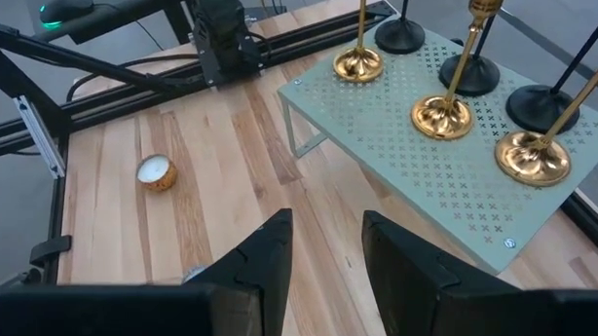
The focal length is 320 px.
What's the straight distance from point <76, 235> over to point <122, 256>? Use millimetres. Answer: My estimate is 101 millimetres.
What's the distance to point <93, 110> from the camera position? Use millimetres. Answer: It's roughly 660 millimetres from the lens.
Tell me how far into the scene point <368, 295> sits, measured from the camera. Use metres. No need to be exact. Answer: It's about 0.41 metres away.
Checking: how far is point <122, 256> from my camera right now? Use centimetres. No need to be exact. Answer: The depth is 48 centimetres.
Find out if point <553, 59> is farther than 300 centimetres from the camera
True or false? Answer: false
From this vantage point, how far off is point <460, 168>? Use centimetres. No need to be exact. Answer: Somewhere near 33 centimetres.
